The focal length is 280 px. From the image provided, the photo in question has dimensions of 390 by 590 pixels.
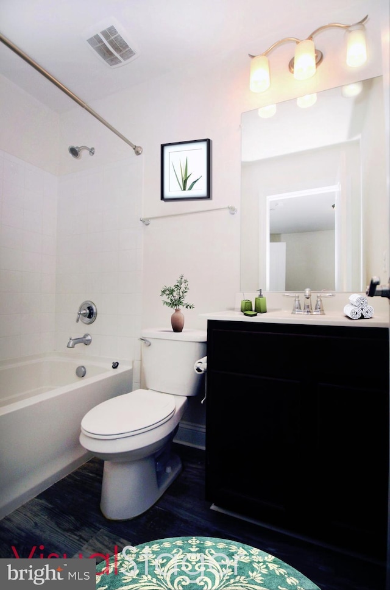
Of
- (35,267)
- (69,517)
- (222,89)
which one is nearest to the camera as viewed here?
(69,517)

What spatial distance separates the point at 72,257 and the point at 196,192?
1.20 metres

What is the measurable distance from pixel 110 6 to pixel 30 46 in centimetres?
65

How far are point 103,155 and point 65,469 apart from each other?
215 cm

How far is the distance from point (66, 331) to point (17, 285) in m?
0.51

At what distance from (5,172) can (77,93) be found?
2.76 feet

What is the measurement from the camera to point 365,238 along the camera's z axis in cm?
138

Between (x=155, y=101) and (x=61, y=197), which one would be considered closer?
(x=155, y=101)

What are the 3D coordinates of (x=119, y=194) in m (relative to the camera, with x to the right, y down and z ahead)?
(-0.57, -0.76, 2.12)

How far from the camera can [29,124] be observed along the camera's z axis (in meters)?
2.19

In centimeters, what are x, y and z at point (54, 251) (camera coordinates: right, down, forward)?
(-121, -37, 241)

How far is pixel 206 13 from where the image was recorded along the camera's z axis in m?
1.50

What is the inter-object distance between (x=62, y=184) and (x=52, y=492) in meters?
2.23

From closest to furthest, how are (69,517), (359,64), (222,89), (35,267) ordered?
(69,517), (359,64), (222,89), (35,267)

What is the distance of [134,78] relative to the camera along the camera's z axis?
78.4 inches

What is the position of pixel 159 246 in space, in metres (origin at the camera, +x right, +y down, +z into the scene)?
(-0.25, -0.34, 1.96)

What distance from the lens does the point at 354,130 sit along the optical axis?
4.66ft

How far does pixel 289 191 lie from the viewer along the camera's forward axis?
5.18 feet

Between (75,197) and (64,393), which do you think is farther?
(75,197)

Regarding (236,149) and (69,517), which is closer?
(69,517)

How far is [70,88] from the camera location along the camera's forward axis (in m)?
2.13

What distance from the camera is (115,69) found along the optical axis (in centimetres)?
191

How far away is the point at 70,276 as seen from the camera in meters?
2.33
